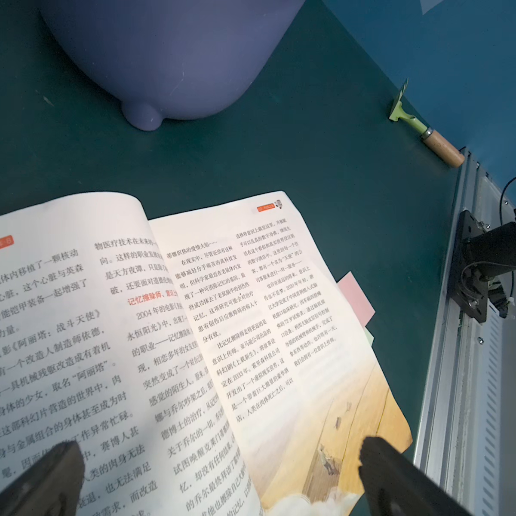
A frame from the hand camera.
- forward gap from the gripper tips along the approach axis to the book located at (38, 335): 6 cm
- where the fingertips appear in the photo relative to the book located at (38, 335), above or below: below
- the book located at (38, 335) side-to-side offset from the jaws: 10 cm to the left
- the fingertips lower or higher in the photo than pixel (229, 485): higher
